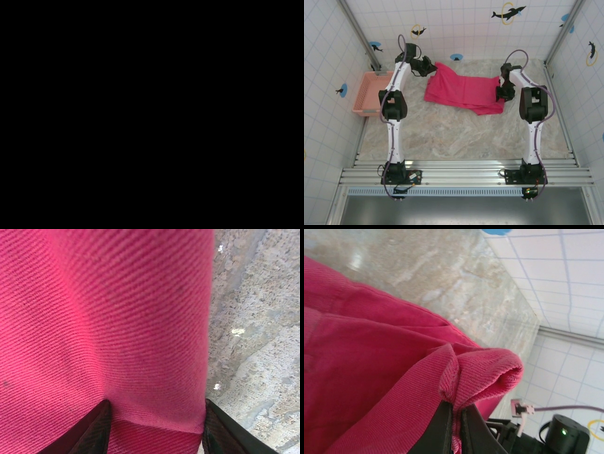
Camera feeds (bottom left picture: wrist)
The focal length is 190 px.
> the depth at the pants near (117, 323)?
about 0.059 metres
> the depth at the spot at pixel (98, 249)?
about 0.049 metres
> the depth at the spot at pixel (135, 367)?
about 0.067 metres
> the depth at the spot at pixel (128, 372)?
about 0.069 metres
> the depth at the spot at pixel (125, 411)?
about 0.085 metres
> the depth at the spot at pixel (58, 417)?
about 0.096 metres
